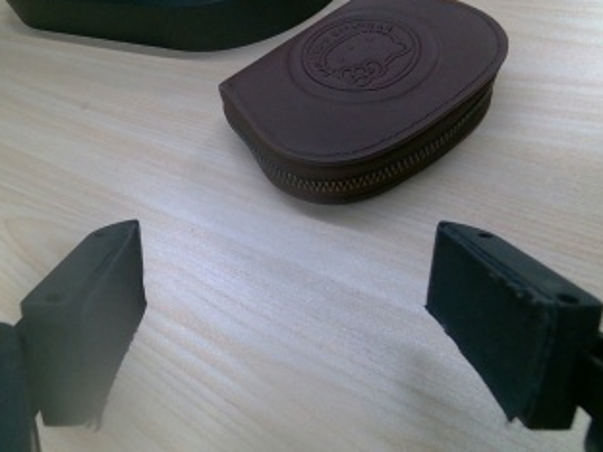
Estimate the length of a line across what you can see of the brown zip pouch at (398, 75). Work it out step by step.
Real size ≈ 10.8 cm
Edge pixels: (259, 165), (490, 18)
Size in the image = √((490 - 259)² + (165 - 18)²) = 274 px
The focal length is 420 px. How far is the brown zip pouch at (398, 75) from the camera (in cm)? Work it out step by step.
Depth = focal length × real size / size in the image = 420 × 10.8 / 274 = 16.6 cm
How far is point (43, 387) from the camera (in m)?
0.069
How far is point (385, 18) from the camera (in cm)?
18.1
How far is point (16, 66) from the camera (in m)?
0.298
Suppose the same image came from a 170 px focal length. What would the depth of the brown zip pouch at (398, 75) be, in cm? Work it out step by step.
Depth = focal length × real size / size in the image = 170 × 10.8 / 274 = 6.7 cm
